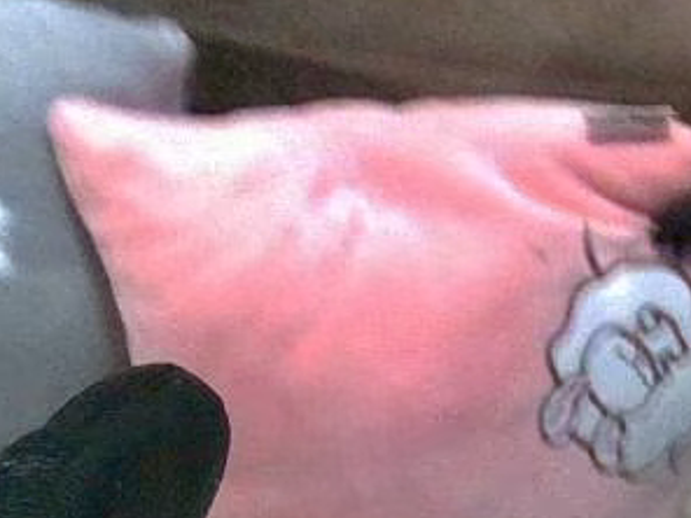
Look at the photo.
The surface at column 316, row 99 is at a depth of 38.3 cm.
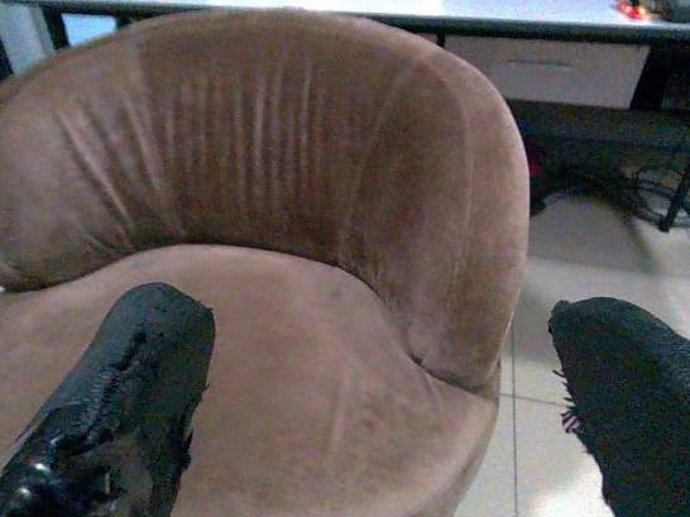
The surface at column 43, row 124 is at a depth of 76.5 cm.
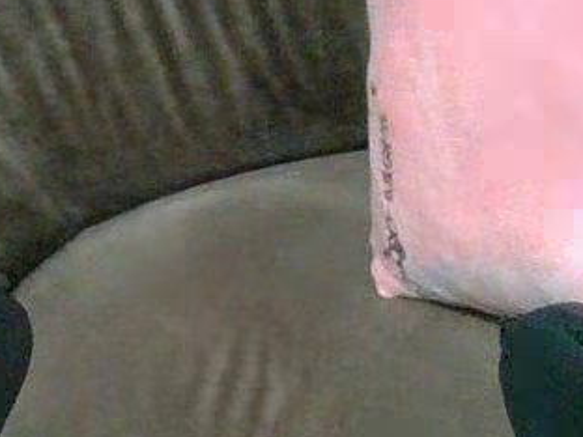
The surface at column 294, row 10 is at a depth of 62.5 cm.
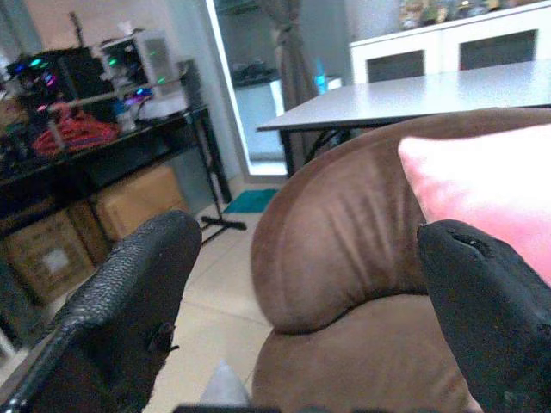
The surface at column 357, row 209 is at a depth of 75.1 cm.
